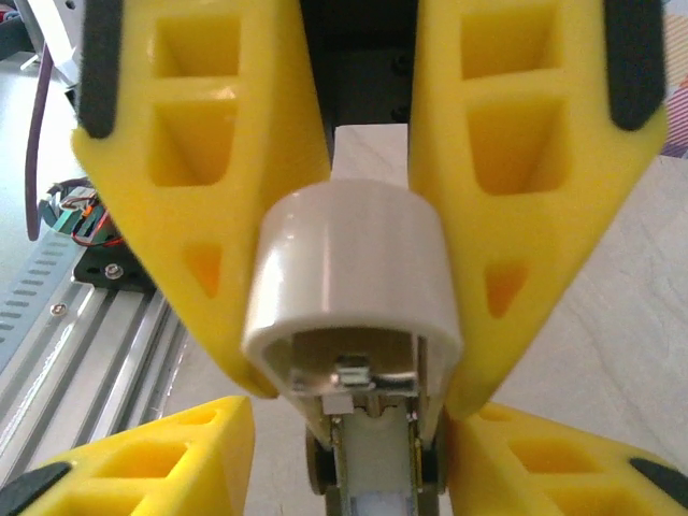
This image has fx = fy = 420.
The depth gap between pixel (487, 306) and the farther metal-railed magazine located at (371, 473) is 34 millimetres.
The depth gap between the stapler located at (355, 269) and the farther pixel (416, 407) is 36 millimetres.
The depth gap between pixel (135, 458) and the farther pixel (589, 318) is 326 millimetres.
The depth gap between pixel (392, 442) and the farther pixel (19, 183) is 349 millimetres.
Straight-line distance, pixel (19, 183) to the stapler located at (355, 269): 515 millimetres.
